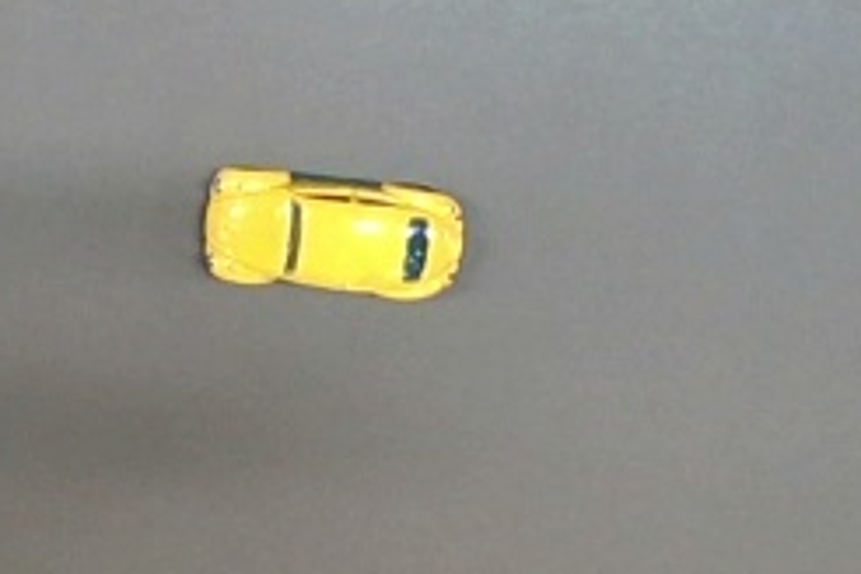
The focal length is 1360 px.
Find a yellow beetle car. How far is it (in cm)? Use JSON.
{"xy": [274, 225], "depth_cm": 55.3}
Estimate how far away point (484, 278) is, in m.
0.59
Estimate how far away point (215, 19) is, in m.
0.57
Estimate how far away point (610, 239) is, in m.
0.58
